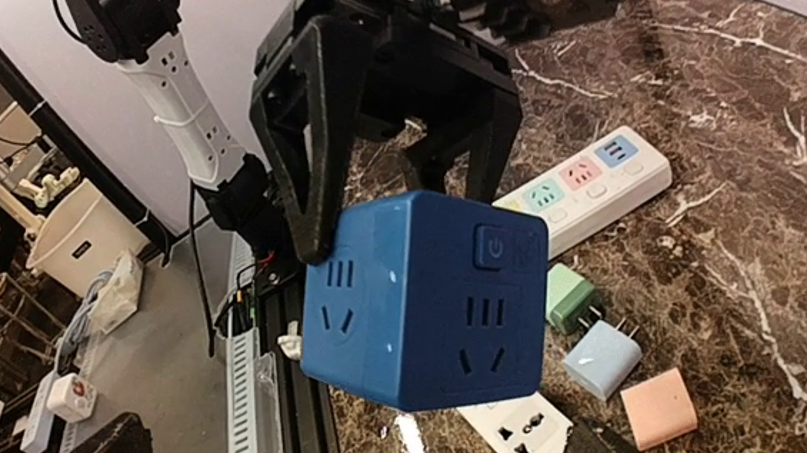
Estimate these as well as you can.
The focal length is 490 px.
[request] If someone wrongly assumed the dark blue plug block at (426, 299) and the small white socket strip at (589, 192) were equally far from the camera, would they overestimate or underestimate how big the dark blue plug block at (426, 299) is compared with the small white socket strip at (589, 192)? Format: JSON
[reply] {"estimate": "overestimate"}
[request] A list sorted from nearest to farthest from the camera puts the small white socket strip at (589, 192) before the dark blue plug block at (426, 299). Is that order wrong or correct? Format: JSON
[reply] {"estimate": "wrong"}
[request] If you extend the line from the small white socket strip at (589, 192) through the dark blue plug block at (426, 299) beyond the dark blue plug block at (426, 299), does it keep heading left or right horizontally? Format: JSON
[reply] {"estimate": "left"}
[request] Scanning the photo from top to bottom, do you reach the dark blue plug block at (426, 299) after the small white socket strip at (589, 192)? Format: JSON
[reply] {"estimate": "yes"}
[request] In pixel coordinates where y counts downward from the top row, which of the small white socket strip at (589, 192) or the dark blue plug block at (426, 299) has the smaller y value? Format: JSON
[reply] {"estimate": "the small white socket strip"}
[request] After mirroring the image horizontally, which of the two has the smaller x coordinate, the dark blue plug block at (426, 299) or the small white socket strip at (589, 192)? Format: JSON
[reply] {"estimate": "the small white socket strip"}
